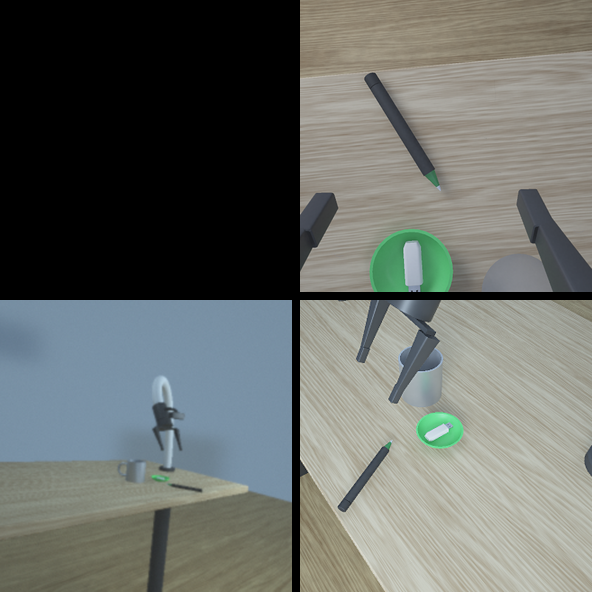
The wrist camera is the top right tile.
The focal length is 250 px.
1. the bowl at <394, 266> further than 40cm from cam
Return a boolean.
False
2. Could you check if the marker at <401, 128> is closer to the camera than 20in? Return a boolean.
True
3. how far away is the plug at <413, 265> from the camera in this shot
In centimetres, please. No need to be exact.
25cm
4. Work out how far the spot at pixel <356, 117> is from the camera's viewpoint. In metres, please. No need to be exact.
0.27m
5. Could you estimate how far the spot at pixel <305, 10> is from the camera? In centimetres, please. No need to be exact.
127cm
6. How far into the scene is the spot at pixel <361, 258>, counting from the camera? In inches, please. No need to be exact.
10in
